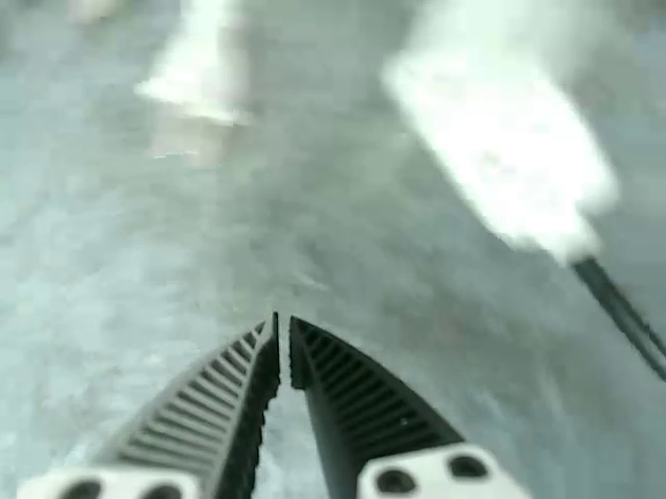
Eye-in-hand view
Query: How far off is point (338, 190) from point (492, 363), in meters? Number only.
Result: 0.059
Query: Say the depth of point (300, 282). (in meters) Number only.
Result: 0.124
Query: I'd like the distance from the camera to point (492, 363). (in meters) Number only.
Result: 0.122
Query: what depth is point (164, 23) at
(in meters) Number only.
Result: 0.113
